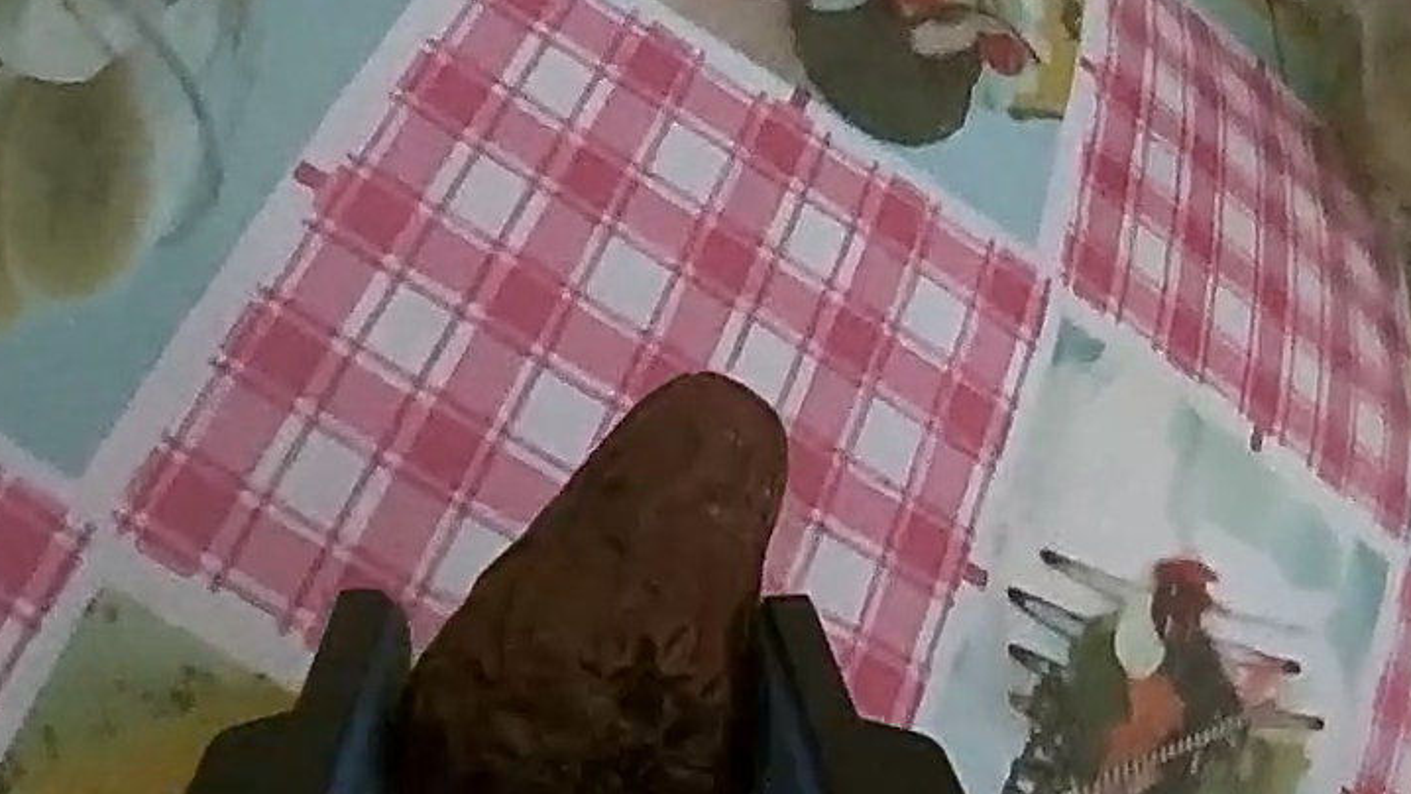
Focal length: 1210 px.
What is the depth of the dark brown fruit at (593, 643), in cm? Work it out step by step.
Physical span ≈ 2.8 cm
Edge pixels: (442, 627), (755, 661)
Span in pixels = √((755 − 442)² + (661 − 627)²) = 315 px
Distance from the camera = focal length × physical span / span in pixels = 1210 × 2.8 / 315 = 10.8 cm
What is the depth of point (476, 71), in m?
0.197
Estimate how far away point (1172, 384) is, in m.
0.224
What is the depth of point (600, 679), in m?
0.101
